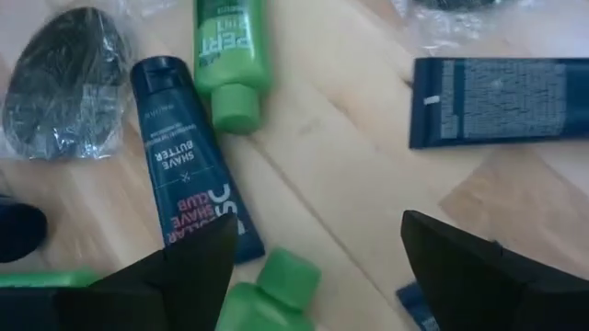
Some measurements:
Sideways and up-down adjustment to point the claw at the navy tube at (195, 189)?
left by 2.2 inches, then up by 0.0 inches
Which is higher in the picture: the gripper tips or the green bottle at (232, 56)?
the green bottle at (232, 56)
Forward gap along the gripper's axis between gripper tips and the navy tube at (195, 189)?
1.0 inches
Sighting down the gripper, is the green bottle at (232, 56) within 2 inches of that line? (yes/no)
no
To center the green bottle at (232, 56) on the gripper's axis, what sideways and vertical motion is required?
left by 1.6 inches, then up by 2.2 inches
